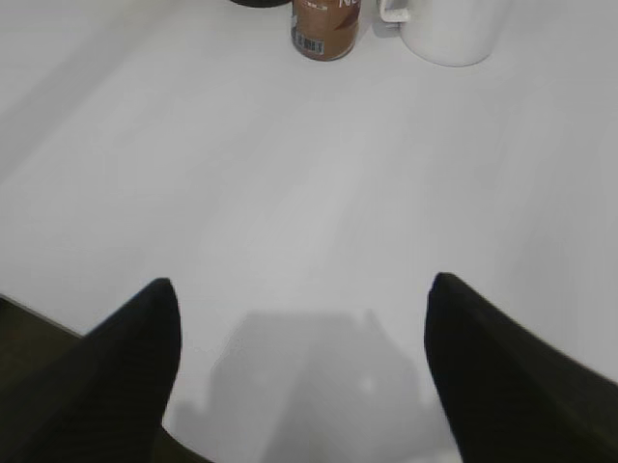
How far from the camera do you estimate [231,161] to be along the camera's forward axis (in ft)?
1.071

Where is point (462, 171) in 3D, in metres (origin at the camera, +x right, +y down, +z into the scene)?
(0.107, -0.030, 0.336)

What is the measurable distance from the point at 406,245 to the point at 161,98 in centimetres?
20.9

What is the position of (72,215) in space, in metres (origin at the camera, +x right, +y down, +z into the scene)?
(-0.148, 0.001, 0.296)

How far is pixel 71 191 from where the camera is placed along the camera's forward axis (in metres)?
0.305

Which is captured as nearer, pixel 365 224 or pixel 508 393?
pixel 508 393

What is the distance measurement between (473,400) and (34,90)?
371mm

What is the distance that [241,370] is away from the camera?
0.824 feet

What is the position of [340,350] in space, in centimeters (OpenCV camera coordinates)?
(1.6, 7.5, 26.0)

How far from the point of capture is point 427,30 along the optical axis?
1.261ft

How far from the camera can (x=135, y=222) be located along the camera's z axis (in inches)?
11.64

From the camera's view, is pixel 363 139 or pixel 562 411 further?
pixel 363 139

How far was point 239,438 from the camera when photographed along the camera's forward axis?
23.4 centimetres

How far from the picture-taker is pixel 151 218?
298mm

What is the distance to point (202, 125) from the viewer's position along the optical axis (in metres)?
0.342

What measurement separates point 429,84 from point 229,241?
0.692 ft

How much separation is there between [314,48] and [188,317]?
0.232 metres

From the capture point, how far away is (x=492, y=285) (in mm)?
288

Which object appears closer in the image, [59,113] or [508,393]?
[508,393]

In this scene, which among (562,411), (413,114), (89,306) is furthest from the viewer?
(413,114)

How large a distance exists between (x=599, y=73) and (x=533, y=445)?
1.385 ft

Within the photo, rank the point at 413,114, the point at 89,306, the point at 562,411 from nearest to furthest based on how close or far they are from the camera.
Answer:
the point at 562,411
the point at 89,306
the point at 413,114

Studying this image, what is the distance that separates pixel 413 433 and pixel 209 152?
0.215 m
